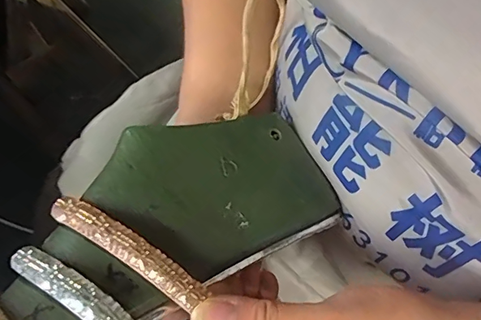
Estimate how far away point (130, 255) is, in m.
0.191
